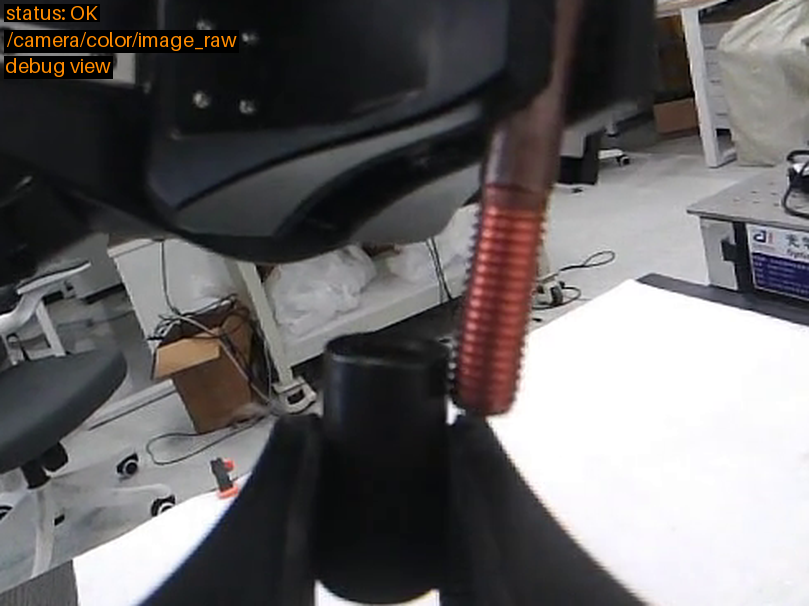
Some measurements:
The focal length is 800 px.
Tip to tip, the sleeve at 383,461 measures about three centimetres.
